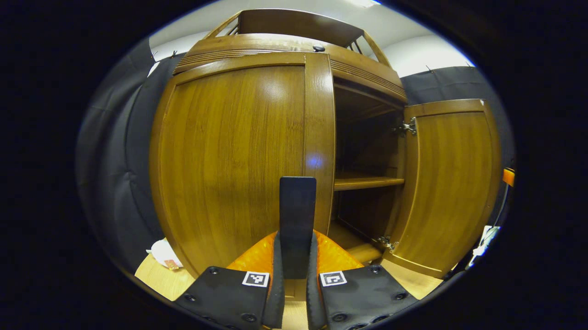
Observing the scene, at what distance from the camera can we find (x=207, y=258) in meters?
0.183

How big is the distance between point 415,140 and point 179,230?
1.740 ft

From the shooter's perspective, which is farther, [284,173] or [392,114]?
[392,114]

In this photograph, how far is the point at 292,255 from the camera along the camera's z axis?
0.117 metres

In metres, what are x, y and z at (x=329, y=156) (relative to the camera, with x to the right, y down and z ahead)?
(0.043, -0.015, 0.167)

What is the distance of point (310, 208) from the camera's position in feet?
0.403

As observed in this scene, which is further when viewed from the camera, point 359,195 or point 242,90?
point 359,195

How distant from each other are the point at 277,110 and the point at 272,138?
0.045 metres

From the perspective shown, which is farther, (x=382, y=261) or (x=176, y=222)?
(x=382, y=261)

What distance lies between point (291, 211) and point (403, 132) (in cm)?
36.3

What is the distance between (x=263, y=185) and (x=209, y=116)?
136mm

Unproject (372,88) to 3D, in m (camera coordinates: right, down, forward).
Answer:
(0.179, -0.203, 0.250)

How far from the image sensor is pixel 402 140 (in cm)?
29.8

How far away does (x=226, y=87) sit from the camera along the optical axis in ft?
0.551

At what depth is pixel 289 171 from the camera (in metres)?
0.187

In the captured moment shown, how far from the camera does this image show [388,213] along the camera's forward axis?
1.119ft

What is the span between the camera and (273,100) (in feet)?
0.593
